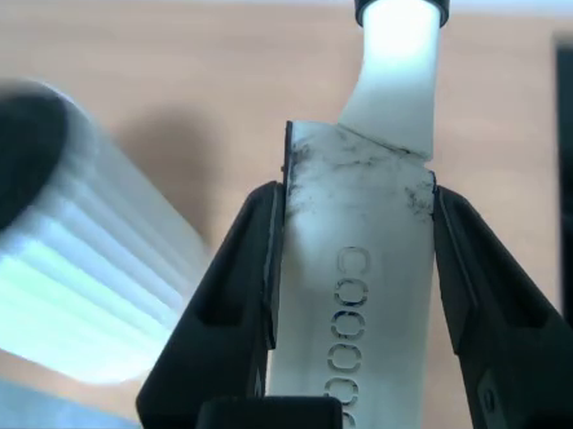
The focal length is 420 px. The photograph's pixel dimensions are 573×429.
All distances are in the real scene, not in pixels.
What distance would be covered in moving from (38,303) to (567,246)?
0.433 meters

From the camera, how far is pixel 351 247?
0.389 ft

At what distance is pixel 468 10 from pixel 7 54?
2.415 ft

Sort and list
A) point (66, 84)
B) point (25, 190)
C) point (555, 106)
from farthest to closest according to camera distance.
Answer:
point (66, 84), point (555, 106), point (25, 190)

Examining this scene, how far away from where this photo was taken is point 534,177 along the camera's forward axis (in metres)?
0.429

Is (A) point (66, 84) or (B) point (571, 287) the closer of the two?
(B) point (571, 287)

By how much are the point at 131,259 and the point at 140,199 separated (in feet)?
0.139

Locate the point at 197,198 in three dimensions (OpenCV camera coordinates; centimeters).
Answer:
(-10.0, -1.8, 49.2)

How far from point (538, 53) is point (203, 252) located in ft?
1.588

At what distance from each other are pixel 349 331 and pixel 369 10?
0.325 feet

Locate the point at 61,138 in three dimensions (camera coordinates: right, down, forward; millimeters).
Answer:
(-141, -48, 278)

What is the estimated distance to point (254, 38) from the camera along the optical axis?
637mm

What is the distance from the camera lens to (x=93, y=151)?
0.271 meters

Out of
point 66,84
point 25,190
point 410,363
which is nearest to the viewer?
point 410,363

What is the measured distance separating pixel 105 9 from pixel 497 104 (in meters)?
0.661

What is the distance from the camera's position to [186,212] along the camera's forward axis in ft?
1.598

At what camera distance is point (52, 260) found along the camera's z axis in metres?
0.246

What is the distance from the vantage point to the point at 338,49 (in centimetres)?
58.6

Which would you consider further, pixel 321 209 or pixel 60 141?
pixel 60 141

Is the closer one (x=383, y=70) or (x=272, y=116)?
(x=383, y=70)

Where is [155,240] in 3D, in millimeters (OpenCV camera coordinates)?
(-94, 19, 318)

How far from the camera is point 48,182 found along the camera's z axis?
0.263 meters

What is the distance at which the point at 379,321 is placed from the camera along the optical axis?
0.385 ft
